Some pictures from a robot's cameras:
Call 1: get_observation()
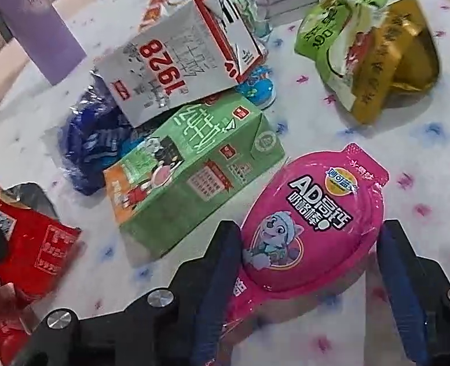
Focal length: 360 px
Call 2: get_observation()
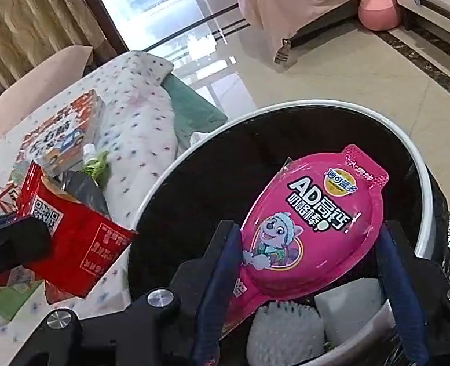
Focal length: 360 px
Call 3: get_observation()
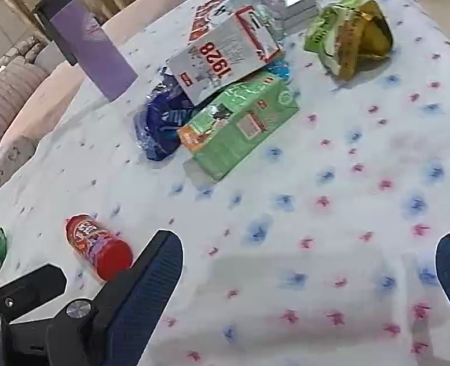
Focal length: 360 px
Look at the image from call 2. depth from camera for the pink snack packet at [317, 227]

0.116 m

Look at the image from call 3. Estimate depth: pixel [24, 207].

0.494 m

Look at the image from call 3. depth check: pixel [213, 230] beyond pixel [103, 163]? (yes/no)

no

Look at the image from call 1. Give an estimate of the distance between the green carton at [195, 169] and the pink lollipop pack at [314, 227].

0.067 m

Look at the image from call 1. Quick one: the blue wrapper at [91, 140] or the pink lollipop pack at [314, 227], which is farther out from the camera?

the blue wrapper

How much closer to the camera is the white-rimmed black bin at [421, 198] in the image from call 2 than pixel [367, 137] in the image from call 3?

0.047 m

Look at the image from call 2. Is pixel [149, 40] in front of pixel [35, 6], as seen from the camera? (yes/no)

no

